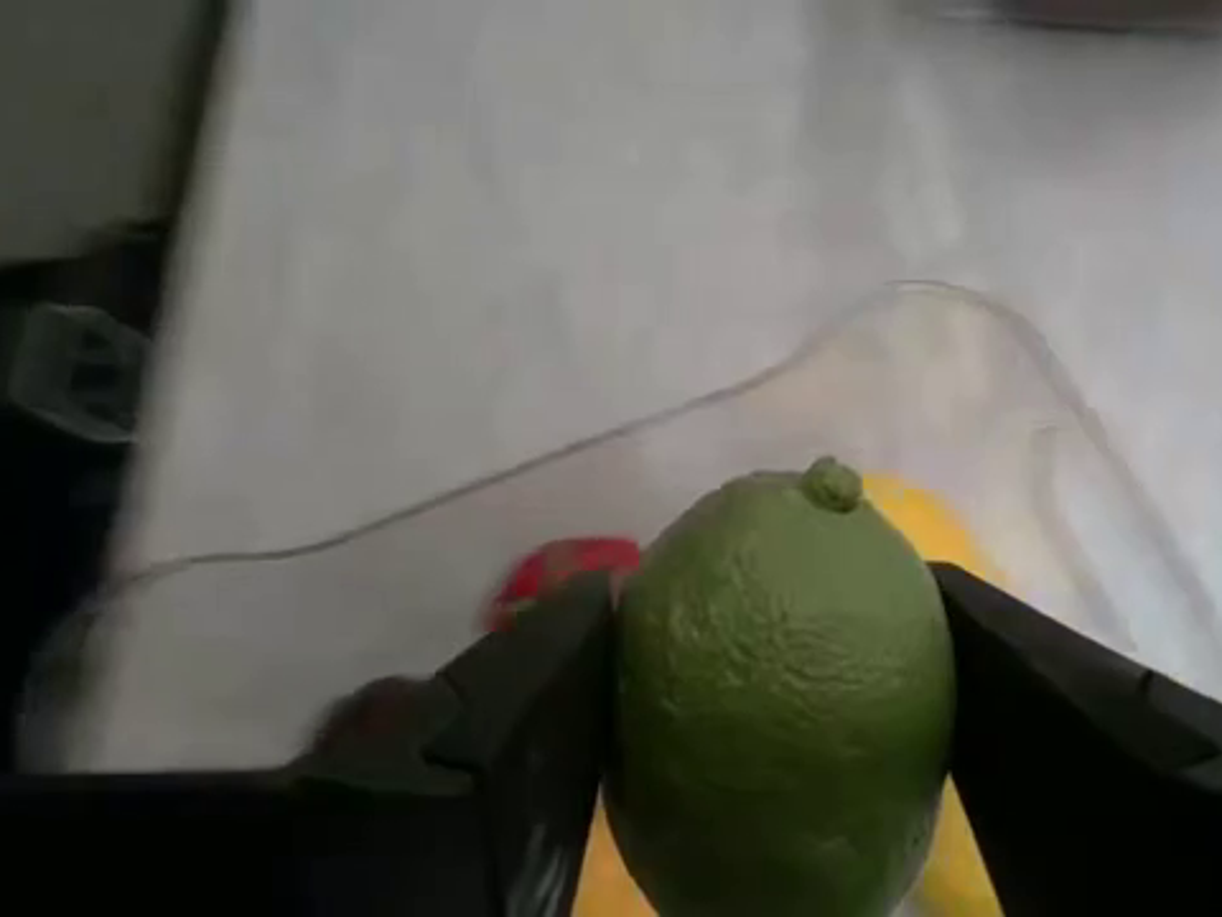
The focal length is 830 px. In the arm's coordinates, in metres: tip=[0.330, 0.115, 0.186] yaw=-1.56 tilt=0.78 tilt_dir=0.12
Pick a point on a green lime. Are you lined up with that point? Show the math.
Green lime: pixel (785, 676)
Spot straight below the gripper: (761, 601)
Gap right in the image: about 0.002 m
Gap up in the image: about -0.013 m
Image right, in the arm's axes = (cos(yaw), sin(yaw)) = (cos(-1.56), sin(-1.56)) = (0.011, -1.000)
Image up, in the arm's axes = (-sin(yaw), cos(yaw)) = (1.000, 0.011)
Move = gap right * image right + gap up * image up = 0.002 * (0.011, -1.000) + (-0.013) * (1.000, 0.011) = (-0.013, -0.002) m
Goal = tip + move = (0.330, 0.115) + (-0.013, -0.002) = (0.317, 0.113) m
Distance to move = sqrt((-0.013)^2 + (-0.002)^2) = 0.013 m
Lined up (within 0.02 m)? 0.013 < 0.02, so yes
